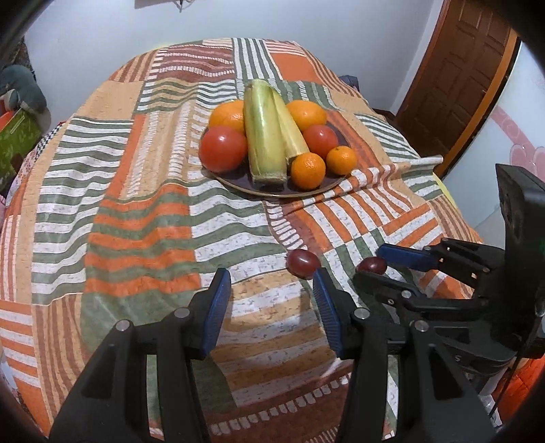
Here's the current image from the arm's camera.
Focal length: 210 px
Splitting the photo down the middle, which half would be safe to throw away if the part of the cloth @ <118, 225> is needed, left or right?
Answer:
right
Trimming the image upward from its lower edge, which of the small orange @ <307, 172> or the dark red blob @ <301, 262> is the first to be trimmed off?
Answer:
the dark red blob
